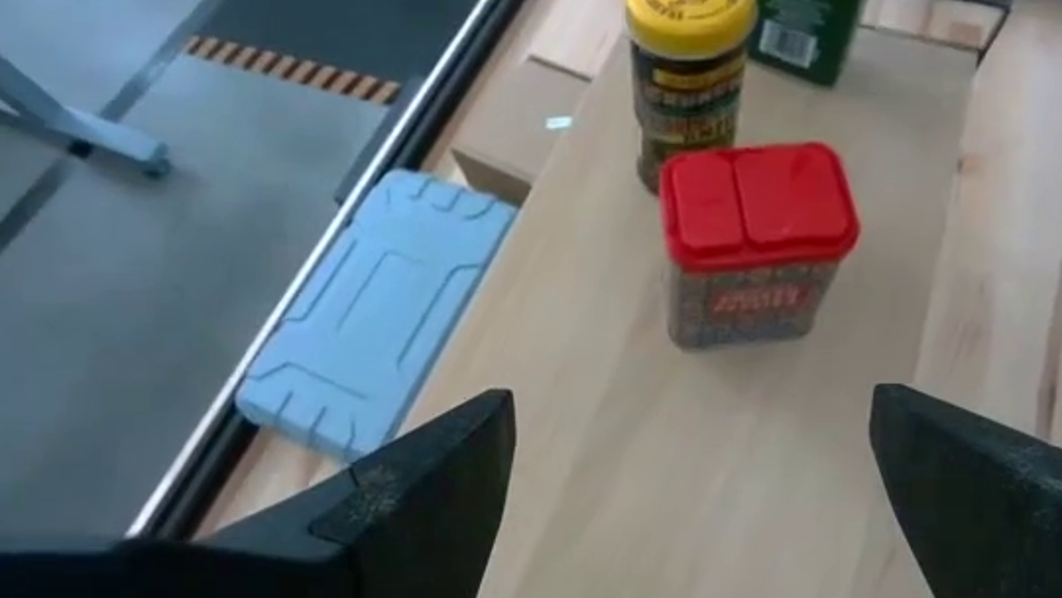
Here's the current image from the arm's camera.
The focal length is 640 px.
What's the grasp width for the red square tin?
6.4 cm

